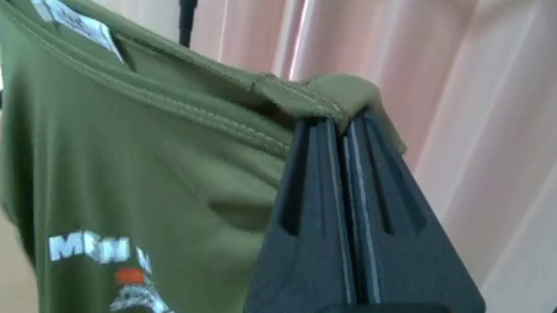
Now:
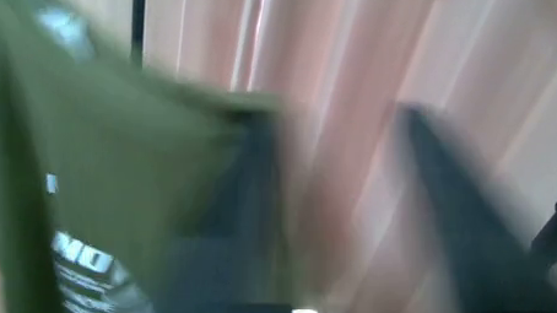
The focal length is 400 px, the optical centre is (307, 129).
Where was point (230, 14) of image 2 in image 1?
[265, 59]
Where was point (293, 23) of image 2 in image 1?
[326, 68]
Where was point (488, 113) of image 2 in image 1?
[519, 153]
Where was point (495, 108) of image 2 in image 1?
[525, 148]
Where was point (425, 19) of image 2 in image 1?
[452, 63]
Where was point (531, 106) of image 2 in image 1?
out of view
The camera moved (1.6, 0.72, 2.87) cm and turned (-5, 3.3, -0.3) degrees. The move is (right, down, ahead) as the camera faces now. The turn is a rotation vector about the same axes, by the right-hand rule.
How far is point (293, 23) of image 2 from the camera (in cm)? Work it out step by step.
Same point in image 1: (326, 68)
Lens distortion: small
With the camera's turn undone = (326, 68) rotated by (5, -3.3, 0.3) degrees = (303, 32)
Shift in x = 303 - 293 = 10 px
Pixels from centre = 303 - 307 = -4 px
Depth = (focal length * move right - pixels from centre * move ahead) / shift = (400 * 1.6 - (-4) * 2.87) / 10 = (640 - (-11.48)) / 10 = 651.48 / 10 = 65.1 cm
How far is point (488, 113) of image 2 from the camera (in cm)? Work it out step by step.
Same point in image 1: (519, 153)
Lens distortion: small
With the camera's turn undone = (519, 153) rotated by (5, -3.3, 0.3) degrees = (490, 119)
Shift in y = 119 - 113 = 6 px, too small to triangulate
Depth ~ 56.5 cm
